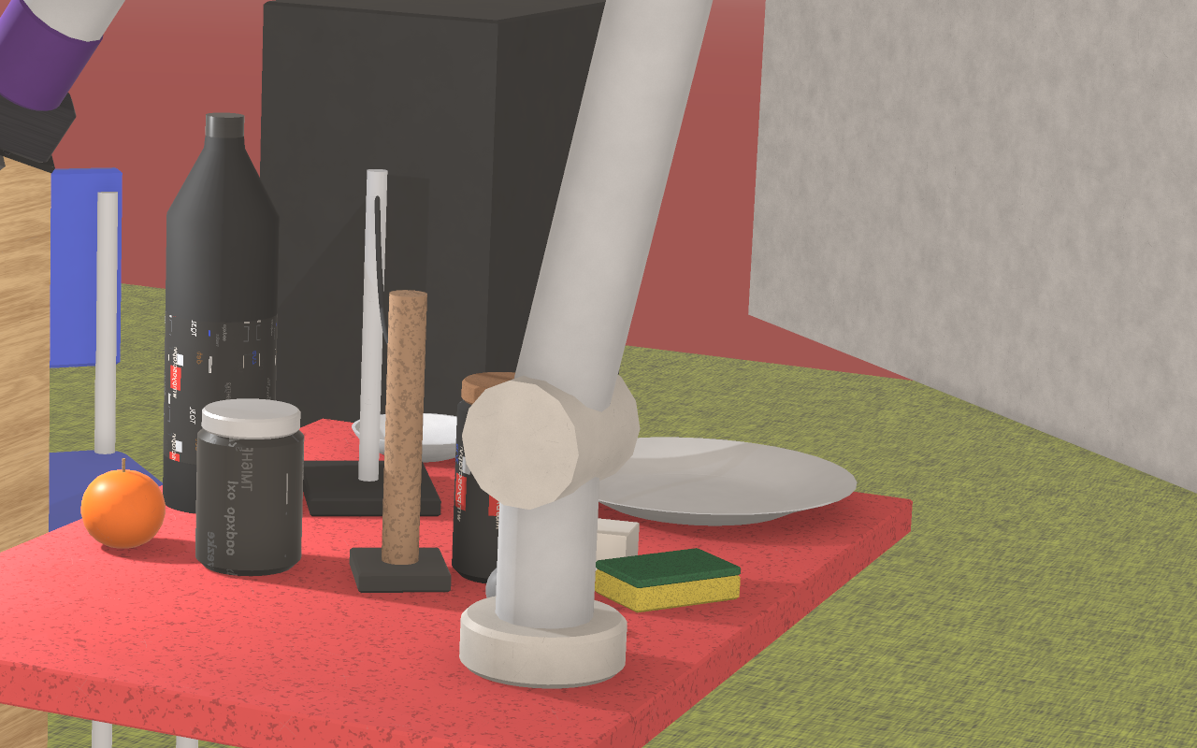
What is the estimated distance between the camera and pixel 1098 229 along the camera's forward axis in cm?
635.1

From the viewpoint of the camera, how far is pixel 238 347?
233.8cm

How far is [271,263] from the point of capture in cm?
234.7

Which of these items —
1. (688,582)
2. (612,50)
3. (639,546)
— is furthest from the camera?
(639,546)

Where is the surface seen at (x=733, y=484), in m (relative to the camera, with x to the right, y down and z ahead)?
(0.113, 0.093, 2.517)

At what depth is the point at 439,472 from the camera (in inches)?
99.61

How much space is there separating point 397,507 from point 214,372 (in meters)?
0.239

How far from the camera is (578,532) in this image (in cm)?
197.5

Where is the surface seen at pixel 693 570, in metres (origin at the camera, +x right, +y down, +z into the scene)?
(0.069, 0.143, 2.175)

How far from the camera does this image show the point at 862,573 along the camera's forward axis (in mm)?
5385

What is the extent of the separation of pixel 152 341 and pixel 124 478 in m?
4.921

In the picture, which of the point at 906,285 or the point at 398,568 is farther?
the point at 906,285

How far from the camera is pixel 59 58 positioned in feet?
6.842

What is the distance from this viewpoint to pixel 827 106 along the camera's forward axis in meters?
7.357

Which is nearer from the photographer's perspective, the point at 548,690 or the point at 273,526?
the point at 548,690

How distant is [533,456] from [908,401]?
4938 mm

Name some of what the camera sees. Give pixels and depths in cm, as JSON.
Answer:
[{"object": "bottle", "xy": [216, 297], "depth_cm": 232.6}, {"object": "sponge", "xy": [667, 580], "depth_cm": 215.6}]

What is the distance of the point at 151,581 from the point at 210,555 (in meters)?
0.049
